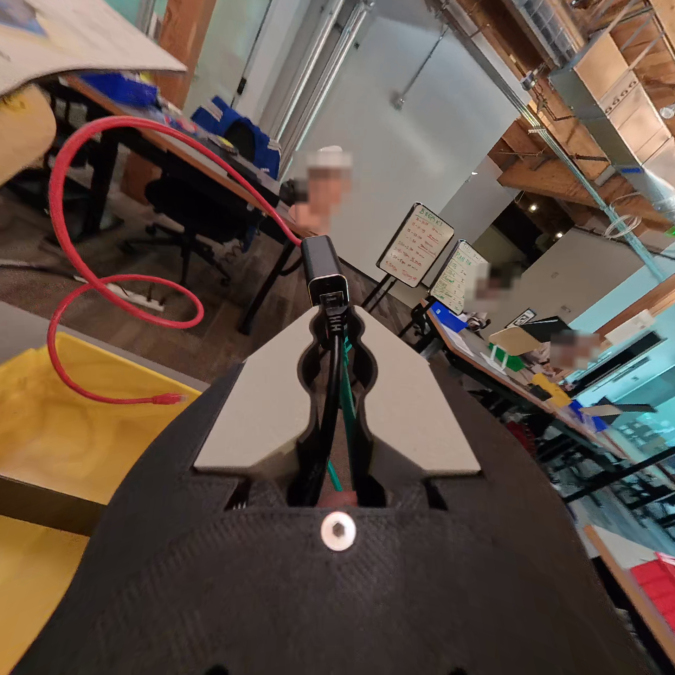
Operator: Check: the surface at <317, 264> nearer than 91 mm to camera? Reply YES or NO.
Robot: NO
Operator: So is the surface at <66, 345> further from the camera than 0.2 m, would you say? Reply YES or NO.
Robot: YES
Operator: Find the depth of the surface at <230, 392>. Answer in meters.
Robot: 0.083
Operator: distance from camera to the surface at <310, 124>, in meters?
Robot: 3.467
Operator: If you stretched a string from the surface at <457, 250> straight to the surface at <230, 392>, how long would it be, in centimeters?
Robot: 156.8
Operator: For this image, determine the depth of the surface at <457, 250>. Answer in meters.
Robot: 1.439
